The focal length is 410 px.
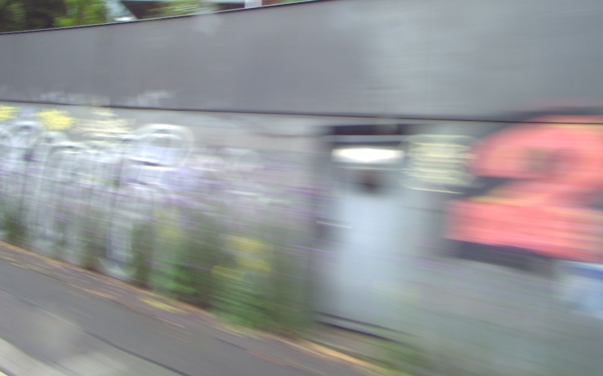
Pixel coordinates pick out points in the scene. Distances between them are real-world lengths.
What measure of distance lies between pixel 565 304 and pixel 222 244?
3.21m

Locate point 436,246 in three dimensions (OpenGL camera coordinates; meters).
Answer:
(1.16, -0.48, -3.56)

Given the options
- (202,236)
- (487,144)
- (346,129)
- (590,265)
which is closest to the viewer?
(590,265)

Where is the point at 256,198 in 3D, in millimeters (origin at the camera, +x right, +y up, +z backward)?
(-496, -112, -4485)

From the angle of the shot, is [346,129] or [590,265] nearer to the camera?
[590,265]

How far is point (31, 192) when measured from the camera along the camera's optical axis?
6473 millimetres

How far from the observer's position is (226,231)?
468cm

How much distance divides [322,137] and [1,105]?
6.59 meters

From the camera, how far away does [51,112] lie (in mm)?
6708

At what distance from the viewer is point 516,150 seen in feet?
11.2

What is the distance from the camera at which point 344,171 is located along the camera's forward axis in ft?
14.7

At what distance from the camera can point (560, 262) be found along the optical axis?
312cm

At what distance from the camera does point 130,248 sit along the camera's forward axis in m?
5.15

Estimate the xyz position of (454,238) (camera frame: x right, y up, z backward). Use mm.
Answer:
(1293, -412, -3496)

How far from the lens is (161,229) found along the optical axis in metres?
5.12

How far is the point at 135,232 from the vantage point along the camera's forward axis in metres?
5.22

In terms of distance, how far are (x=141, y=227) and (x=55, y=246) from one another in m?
2.05

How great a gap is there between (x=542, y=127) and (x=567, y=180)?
0.45 metres

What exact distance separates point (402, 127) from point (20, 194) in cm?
620

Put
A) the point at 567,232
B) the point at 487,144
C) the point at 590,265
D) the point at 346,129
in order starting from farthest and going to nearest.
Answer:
the point at 346,129 → the point at 487,144 → the point at 567,232 → the point at 590,265

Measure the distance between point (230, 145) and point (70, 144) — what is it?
10.3 feet

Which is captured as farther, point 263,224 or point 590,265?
point 263,224

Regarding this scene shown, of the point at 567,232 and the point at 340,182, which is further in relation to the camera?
the point at 340,182
